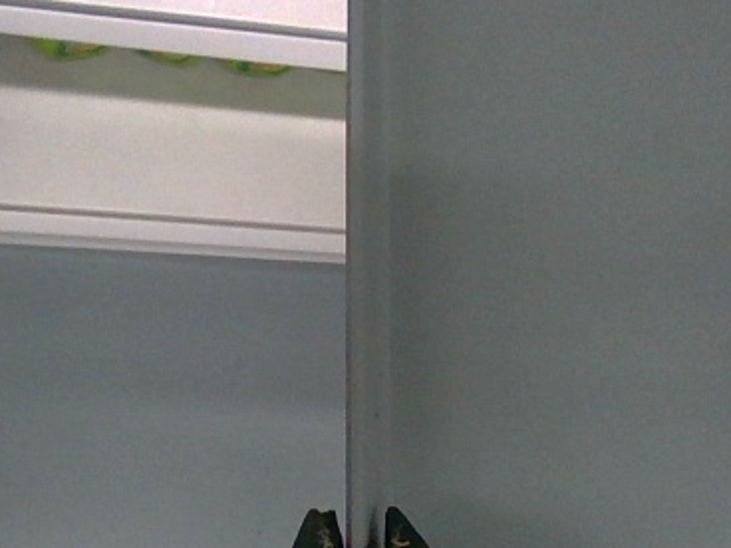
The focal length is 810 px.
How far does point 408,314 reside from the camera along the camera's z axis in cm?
12.4

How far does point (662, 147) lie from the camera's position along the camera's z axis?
0.446ft

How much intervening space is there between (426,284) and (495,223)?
0.56 inches

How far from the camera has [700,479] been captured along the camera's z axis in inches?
4.52

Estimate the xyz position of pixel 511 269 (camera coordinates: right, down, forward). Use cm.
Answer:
(2.2, -0.1, 12.4)

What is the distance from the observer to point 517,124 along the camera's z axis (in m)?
0.133

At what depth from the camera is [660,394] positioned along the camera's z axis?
118 mm

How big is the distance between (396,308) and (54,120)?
80.4cm

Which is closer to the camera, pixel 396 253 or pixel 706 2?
pixel 396 253

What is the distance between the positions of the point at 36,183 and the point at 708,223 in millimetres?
789

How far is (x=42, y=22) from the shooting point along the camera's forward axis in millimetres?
589

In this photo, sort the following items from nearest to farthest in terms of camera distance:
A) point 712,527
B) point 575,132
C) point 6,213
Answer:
1. point 712,527
2. point 575,132
3. point 6,213

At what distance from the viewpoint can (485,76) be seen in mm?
137

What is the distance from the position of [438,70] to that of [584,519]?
74 mm

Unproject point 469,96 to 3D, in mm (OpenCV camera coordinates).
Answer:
(16, -28, 135)

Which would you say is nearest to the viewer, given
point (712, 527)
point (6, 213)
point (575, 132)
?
point (712, 527)

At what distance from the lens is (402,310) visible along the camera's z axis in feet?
0.403

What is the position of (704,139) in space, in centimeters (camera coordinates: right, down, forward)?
(5.4, -2.1, 13.8)

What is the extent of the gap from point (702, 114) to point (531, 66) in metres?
0.029

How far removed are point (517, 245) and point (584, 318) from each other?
0.015m

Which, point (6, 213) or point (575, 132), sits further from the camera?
point (6, 213)

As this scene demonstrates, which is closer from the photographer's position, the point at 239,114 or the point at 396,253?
the point at 396,253

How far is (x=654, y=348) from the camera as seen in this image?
12.1 centimetres
